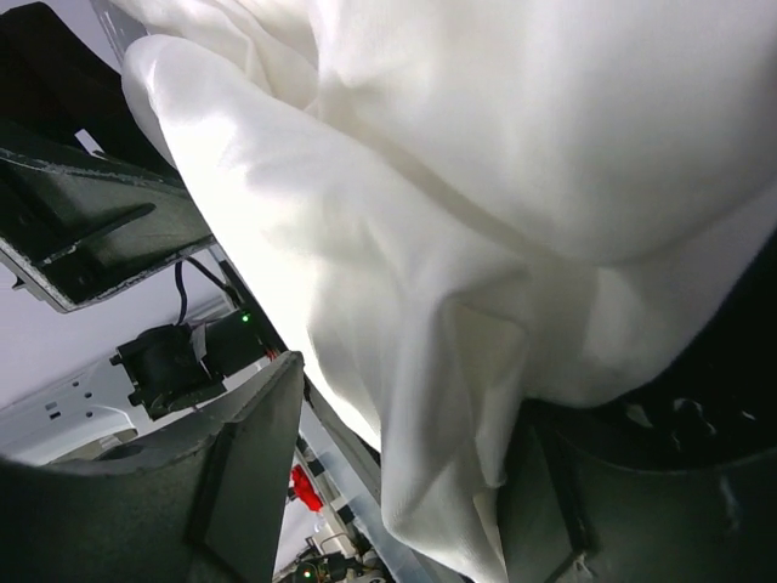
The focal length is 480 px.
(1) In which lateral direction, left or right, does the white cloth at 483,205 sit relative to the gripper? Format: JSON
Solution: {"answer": "right"}
